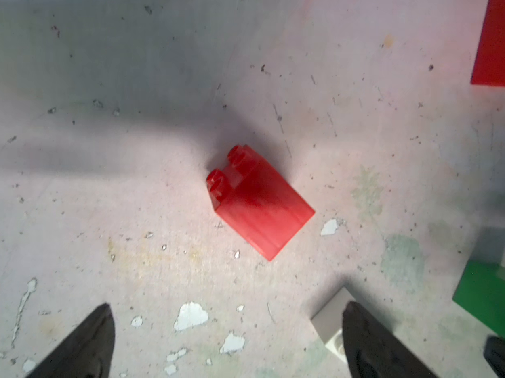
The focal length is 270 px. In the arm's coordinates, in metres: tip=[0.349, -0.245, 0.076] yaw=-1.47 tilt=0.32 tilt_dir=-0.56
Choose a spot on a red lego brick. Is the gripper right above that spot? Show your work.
Red lego brick: pixel (256, 202)
Going straight down, the gripper lands at: (206, 225)
Gap right in the image ~ 0.019 m
Gap up in the image ~ 0.023 m
Image right, in the arm's axes = (cos(yaw), sin(yaw)) = (cos(-1.47), sin(-1.47)) = (0.101, -0.995)
Image up, in the arm's axes = (-sin(yaw), cos(yaw)) = (0.995, 0.101)
Move = gap right * image right + gap up * image up = 0.019 * (0.101, -0.995) + 0.023 * (0.995, 0.101) = (0.025, -0.017) m
Goal = tip + move = (0.349, -0.245) + (0.025, -0.017) = (0.374, -0.262) m
Length of the move = sqrt(0.025**2 + (-0.017)**2) = 0.030 m
Lined up (within 0.02 m)? 0.030 >= 0.02, so no
